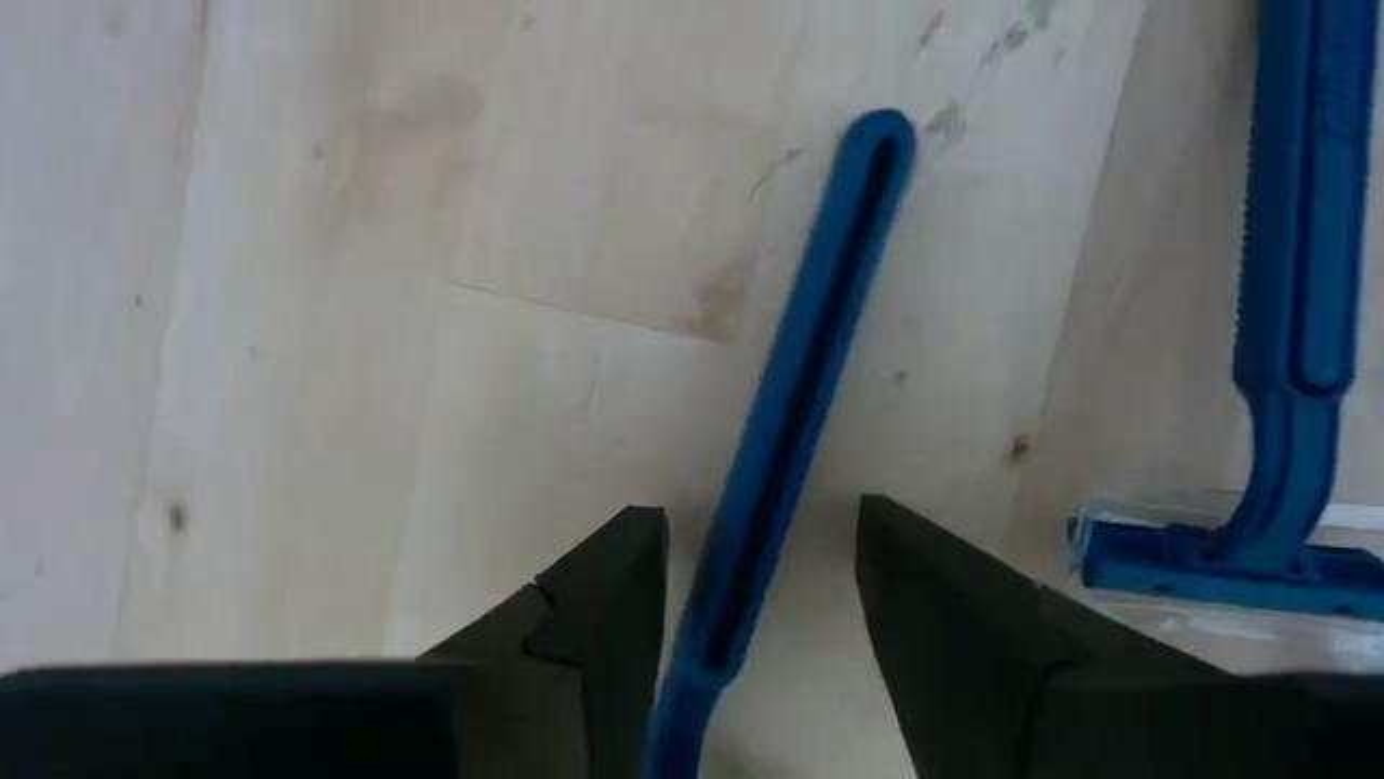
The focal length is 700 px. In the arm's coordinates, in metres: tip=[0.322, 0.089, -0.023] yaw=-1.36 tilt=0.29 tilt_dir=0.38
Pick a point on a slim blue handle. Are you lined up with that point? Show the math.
Slim blue handle: at (790, 412)
Where the gripper would land: (762, 518)
Gap right in the image ≈ 0.004 m
Gap up in the image ≈ 0.018 m
Image right, in the arm's axes = (cos(yaw), sin(yaw)) = (cos(-1.36), sin(-1.36)) = (0.209, -0.978)
Image up, in the arm's axes = (-sin(yaw), cos(yaw)) = (0.978, 0.209)
Move = gap right * image right + gap up * image up = 0.004 * (0.209, -0.978) + 0.018 * (0.978, 0.209) = (0.018, 0.000) m
New position = tip + move = (0.322, 0.089) + (0.018, 0.000) = (0.340, 0.089) m
Length of the move = sqrt(0.018^2 + 0.000^2) = 0.018 m
Lined up (within 0.02 m)? 0.018 < 0.02, so yes
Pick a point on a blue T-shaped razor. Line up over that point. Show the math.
Blue T-shaped razor: at (1274, 323)
Where the gripper would land: (762, 518)
Gap right in the image ≈ 0.056 m
Gap up in the image ≈ 0.029 m
Image right, in the arm's axes = (cos(yaw), sin(yaw)) = (cos(-1.36), sin(-1.36)) = (0.209, -0.978)
Image up, in the arm's axes = (-sin(yaw), cos(yaw)) = (0.978, 0.209)
Move = gap right * image right + gap up * image up = 0.056 * (0.209, -0.978) + 0.029 * (0.978, 0.209) = (0.040, -0.049) m
New position = tip + move = (0.322, 0.089) + (0.040, -0.049) = (0.362, 0.040) m
Length of the move = sqrt(0.040^2 + (-0.049)^2) = 0.063 m
Lined up already (within 0.02 m)? 0.063 >= 0.02, so no
